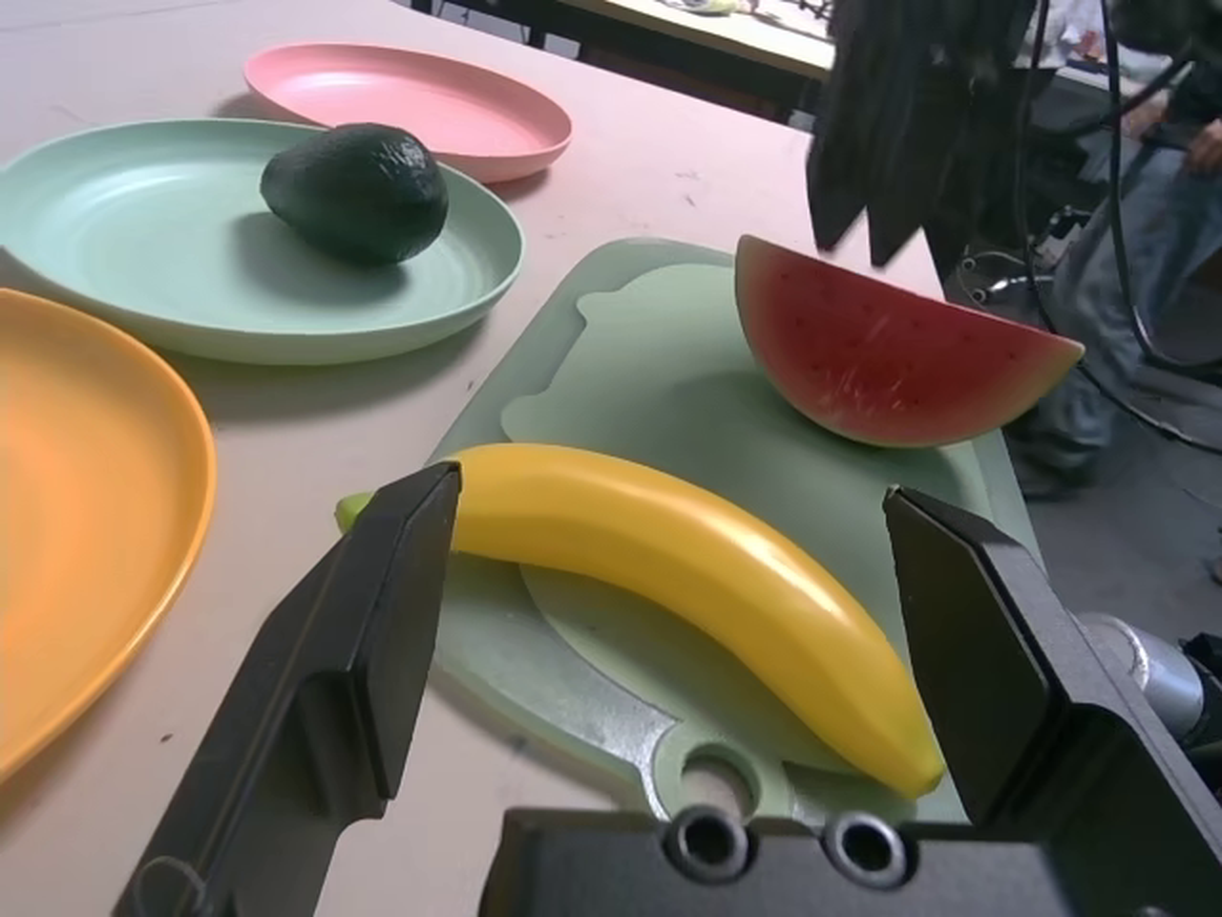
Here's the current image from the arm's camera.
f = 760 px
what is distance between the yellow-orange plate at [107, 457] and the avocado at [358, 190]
Roughly 14.0 cm in a straight line.
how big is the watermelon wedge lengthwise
11.0 cm end to end.
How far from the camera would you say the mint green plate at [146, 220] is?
It's 30.3 cm away.
